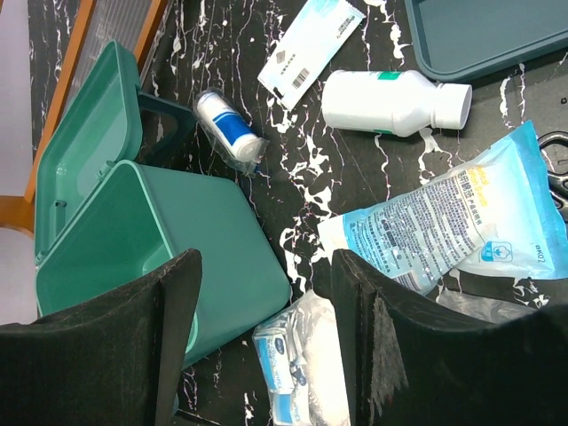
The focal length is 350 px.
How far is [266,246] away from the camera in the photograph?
33.4 centimetres

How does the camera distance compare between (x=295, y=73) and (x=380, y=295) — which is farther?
(x=295, y=73)

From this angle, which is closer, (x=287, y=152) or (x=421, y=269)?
(x=421, y=269)

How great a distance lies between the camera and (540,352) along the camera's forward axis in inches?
1.48

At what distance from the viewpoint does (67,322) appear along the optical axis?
0.07 m

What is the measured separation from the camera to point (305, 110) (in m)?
0.32

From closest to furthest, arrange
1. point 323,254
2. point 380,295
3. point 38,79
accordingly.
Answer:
1. point 380,295
2. point 323,254
3. point 38,79

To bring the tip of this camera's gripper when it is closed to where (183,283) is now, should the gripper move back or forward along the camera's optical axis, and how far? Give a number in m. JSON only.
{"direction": "back", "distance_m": 0.030}

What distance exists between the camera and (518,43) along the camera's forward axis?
0.754ft

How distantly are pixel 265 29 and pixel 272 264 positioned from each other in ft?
0.77

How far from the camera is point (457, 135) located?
0.829 ft

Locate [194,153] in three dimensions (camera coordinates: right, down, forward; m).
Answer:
(-0.105, -0.074, 0.407)

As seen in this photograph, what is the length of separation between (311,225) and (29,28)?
2.359 ft

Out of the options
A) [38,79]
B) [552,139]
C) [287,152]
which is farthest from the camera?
[38,79]

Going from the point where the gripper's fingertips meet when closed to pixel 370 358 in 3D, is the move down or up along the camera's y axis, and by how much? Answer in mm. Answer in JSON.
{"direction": "down", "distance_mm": 20}

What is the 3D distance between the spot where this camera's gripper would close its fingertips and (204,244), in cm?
13.3

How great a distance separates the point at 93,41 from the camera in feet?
1.68

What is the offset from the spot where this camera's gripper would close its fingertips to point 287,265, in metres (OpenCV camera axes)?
(0.011, 0.030, 0.185)

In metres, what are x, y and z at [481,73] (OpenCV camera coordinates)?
(0.131, -0.095, 0.230)

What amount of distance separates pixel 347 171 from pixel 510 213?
0.13 m

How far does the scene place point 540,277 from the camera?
0.667 feet

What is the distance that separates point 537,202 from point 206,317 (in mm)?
216

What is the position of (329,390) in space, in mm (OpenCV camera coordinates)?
(38, 146, 290)

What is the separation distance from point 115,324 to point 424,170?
247 millimetres

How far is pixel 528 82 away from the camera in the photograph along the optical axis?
22.9 cm

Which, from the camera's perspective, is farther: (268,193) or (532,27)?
(268,193)

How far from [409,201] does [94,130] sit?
14.33 inches
